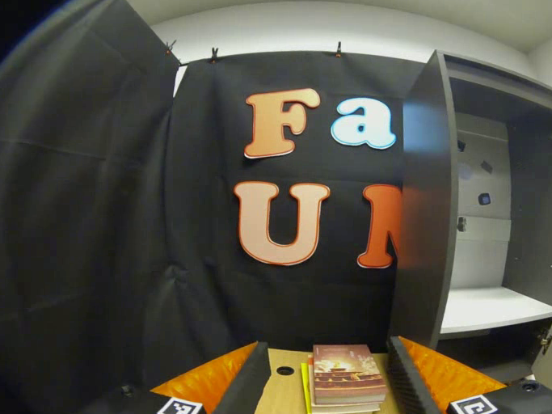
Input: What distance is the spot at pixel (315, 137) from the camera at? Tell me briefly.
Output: The spot at pixel (315, 137) appears at a camera distance of 34.9 in.
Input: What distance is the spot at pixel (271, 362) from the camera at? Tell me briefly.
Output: The spot at pixel (271, 362) appears at a camera distance of 29.0 in.
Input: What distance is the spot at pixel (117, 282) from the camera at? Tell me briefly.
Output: The spot at pixel (117, 282) appears at a camera distance of 24.1 in.
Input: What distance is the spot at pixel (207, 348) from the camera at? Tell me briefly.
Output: The spot at pixel (207, 348) appears at a camera distance of 35.2 in.
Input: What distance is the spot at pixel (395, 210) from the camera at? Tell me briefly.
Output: The spot at pixel (395, 210) appears at a camera distance of 30.8 in.
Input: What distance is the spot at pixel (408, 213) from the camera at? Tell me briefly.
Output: The spot at pixel (408, 213) appears at a camera distance of 23.9 in.
